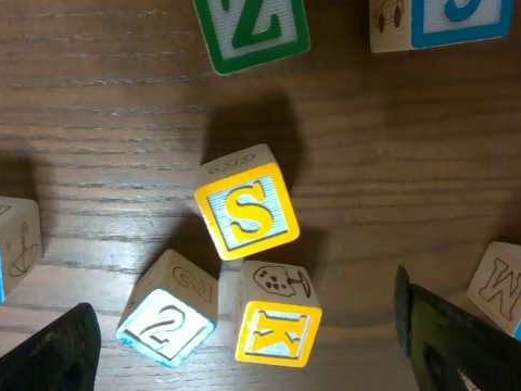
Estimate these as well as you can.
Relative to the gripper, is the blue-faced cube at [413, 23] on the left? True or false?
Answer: false
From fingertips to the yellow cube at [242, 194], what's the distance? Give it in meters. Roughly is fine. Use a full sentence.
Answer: The yellow cube at [242, 194] sits 0.04 m from the gripper's fingertips.
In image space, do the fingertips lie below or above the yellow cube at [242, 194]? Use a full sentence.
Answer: The fingertips appear below the yellow cube at [242, 194] in the frame.
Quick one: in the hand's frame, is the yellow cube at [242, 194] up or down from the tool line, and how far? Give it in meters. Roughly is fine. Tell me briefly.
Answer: It's 0.02 m up in the gripper's frame.
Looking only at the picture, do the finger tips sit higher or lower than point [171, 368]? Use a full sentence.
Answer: The finger tips are higher in the picture.
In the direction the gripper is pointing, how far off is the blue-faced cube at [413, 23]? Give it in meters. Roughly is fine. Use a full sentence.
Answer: Looking down the gripper's axis, the fingertips are behind the blue-faced cube at [413, 23] by 0.04 m.
